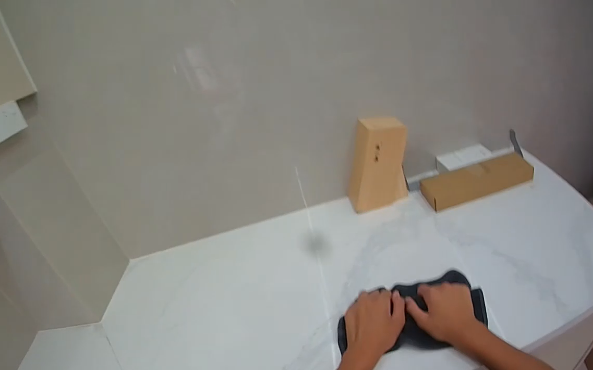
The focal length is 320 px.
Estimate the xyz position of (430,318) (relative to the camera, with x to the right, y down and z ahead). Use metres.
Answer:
(0.229, 0.203, 0.462)

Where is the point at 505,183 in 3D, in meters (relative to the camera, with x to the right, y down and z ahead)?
(0.543, -0.025, 0.699)

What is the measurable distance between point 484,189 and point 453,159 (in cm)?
16.0

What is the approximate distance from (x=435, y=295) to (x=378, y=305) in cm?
10.2

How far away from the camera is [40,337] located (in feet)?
2.238

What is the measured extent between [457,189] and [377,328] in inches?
17.59

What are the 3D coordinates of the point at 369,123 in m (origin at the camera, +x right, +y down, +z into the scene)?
(0.179, -0.148, 0.753)

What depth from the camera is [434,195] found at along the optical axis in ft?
2.459

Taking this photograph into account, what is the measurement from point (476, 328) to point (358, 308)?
0.208 metres

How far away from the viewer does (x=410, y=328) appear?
0.480 meters

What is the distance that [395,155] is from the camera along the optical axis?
774 mm

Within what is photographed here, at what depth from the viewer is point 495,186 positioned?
0.701m

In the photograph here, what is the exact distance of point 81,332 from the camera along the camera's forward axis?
0.681 metres

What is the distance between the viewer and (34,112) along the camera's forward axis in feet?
2.224

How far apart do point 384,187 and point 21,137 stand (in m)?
0.941

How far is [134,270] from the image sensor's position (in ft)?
2.990

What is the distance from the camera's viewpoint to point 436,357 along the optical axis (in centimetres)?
42.0

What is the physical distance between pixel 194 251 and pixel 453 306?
74.3cm
